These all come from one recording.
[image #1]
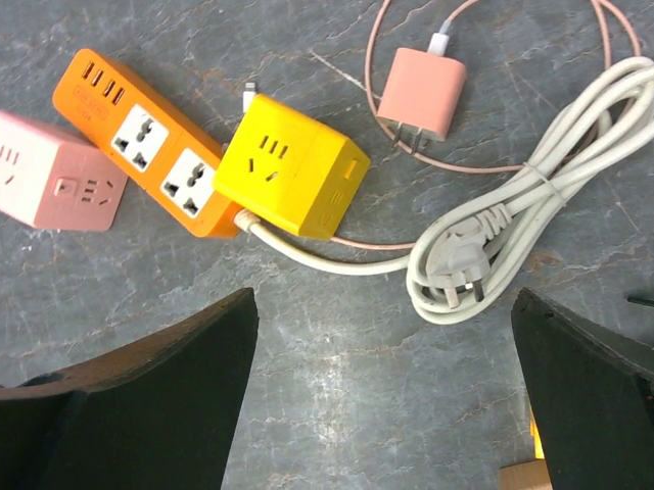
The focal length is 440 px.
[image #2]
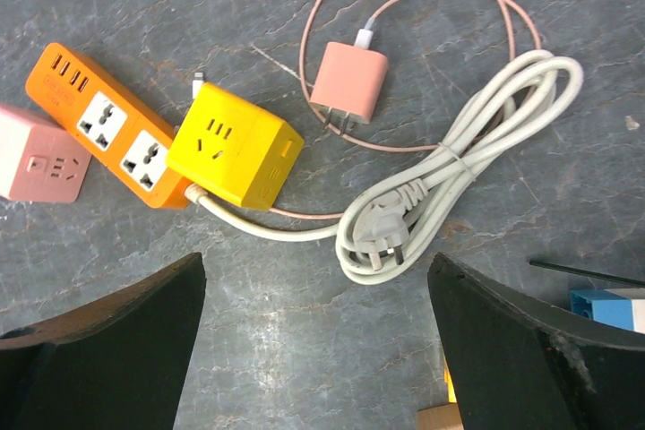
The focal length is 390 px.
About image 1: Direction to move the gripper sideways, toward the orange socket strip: left.
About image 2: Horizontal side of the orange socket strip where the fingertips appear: right
